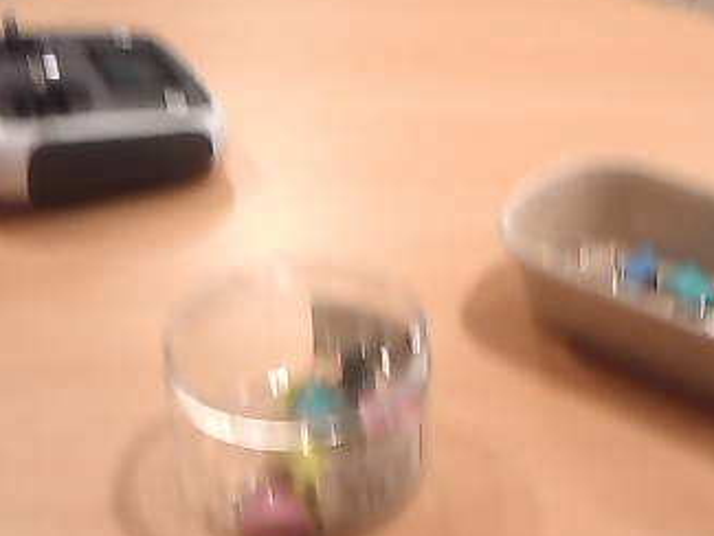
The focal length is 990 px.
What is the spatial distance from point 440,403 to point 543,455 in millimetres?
51

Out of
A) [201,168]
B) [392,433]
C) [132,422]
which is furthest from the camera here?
[201,168]

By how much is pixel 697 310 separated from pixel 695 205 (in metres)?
0.070

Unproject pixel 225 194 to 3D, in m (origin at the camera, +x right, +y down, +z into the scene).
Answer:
(-0.073, -0.041, 0.567)

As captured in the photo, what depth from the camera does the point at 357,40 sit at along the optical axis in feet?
2.430

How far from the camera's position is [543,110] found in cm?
63.5

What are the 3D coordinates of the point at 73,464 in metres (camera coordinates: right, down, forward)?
(-0.109, 0.076, 0.399)

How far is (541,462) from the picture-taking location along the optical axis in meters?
0.387

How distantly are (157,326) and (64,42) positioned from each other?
0.755 ft

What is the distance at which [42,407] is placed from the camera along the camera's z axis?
1.404 ft

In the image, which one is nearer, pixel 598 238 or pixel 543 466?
pixel 543 466

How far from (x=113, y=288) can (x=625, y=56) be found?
403mm

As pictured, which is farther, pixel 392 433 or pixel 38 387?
pixel 38 387

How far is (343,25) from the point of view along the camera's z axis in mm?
766

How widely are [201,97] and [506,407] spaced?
27.4cm

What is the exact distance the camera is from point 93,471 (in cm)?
39.6

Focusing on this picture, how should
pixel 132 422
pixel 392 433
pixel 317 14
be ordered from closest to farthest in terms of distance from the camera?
pixel 392 433 < pixel 132 422 < pixel 317 14

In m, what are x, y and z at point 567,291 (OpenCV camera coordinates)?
(0.092, 0.010, 0.431)

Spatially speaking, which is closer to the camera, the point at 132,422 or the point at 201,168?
the point at 132,422

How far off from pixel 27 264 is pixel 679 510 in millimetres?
335

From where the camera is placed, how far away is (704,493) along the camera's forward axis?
0.369m

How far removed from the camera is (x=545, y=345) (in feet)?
1.457

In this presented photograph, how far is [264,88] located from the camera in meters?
0.677
